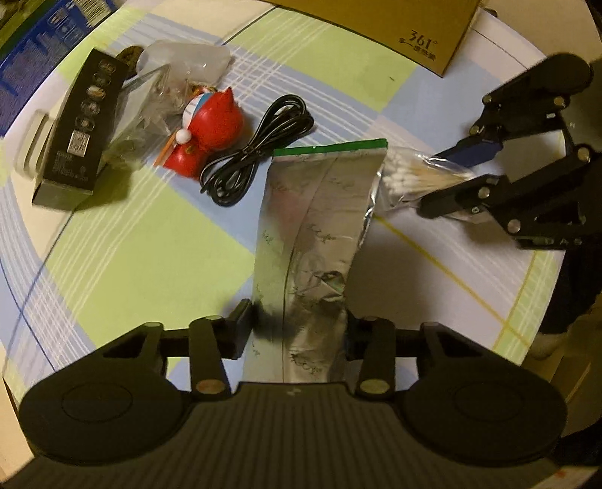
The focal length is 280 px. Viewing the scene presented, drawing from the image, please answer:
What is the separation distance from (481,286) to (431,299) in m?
0.045

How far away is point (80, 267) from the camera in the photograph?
0.634ft

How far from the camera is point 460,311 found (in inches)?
6.67

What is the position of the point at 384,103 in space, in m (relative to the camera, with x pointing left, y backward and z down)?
(-0.075, -0.204, -0.111)

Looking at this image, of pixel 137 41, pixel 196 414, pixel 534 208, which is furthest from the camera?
pixel 137 41

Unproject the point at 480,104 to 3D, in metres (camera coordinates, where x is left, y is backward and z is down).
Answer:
(-0.176, -0.200, -0.127)

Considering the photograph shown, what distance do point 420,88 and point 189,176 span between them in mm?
207

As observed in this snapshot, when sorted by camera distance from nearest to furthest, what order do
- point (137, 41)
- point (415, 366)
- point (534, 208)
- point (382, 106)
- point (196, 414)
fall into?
point (196, 414), point (534, 208), point (415, 366), point (382, 106), point (137, 41)

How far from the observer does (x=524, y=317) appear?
0.162 metres

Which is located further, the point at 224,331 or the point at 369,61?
the point at 369,61

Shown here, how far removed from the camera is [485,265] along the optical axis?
0.174m

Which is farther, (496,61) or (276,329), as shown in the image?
(496,61)

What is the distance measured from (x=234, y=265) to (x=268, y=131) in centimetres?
9.5

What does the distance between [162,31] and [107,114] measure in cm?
16.7

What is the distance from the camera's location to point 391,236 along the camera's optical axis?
182 mm

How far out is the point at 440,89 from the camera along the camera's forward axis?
0.204 meters

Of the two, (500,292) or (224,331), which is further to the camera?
(500,292)

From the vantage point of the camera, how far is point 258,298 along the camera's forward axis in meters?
0.138

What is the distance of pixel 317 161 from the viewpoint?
14.8cm

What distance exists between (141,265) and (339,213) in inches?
6.03

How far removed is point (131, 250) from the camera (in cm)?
19.4

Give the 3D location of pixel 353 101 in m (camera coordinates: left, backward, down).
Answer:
(-0.048, -0.206, -0.111)

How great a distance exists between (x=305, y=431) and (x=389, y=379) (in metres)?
0.026
